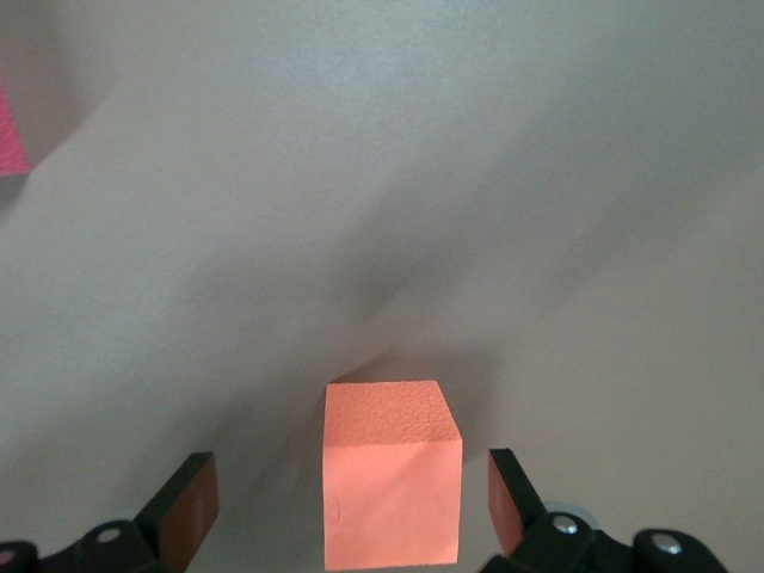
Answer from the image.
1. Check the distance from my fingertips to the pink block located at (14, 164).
Approximately 0.185 m.
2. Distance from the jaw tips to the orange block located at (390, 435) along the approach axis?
About 0.021 m along the axis.
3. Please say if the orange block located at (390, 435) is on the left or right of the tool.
Right.
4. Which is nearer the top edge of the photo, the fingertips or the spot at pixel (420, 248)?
The spot at pixel (420, 248) is nearer the top of the photo than the fingertips.
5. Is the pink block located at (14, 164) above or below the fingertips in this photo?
In the photo, the pink block located at (14, 164) is above the fingertips.
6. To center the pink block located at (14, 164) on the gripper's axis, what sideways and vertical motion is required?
Move 0.144 m to the left and 0.108 m up.
